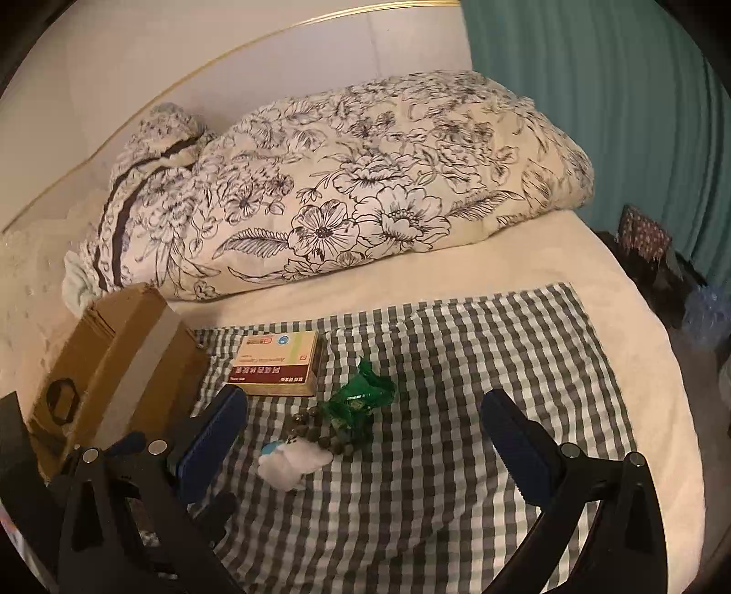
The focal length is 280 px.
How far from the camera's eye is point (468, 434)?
0.22m

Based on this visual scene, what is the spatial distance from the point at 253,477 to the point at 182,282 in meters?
0.35

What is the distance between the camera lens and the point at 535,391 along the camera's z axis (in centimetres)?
22.4

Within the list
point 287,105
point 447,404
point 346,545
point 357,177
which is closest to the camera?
point 346,545

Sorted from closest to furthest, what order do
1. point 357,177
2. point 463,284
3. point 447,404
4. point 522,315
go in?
point 447,404 → point 522,315 → point 463,284 → point 357,177

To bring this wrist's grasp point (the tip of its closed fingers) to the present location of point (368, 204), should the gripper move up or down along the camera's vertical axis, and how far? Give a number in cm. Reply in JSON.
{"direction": "up", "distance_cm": 18.1}

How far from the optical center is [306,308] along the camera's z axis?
400 millimetres

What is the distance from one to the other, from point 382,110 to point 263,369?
53.2cm

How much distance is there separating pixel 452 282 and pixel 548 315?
0.14 metres

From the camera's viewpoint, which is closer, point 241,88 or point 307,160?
point 307,160

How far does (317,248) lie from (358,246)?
2.31 inches

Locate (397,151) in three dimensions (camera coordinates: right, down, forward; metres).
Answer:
(0.052, -0.249, 0.402)

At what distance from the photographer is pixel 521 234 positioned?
40.2 centimetres

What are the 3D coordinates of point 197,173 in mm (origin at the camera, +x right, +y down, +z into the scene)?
(-320, -255, 425)

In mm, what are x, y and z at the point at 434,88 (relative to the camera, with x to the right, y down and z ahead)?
(144, -450, 440)

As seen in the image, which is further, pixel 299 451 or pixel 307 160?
pixel 307 160

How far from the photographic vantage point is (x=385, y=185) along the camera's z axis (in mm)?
380

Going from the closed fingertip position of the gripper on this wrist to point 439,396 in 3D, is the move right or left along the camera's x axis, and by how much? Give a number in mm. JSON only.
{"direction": "right", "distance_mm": 71}

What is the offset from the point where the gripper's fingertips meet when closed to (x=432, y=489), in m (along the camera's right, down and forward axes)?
(0.057, 0.119, 0.071)

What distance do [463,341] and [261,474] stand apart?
0.789 ft

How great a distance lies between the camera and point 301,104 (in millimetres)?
495

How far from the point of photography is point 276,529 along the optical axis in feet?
0.63

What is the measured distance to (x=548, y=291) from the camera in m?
0.29

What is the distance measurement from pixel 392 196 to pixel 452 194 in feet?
0.29

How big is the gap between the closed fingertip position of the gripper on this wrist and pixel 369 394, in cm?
12.5

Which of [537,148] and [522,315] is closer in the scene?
[522,315]

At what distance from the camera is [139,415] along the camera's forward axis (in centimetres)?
21.3
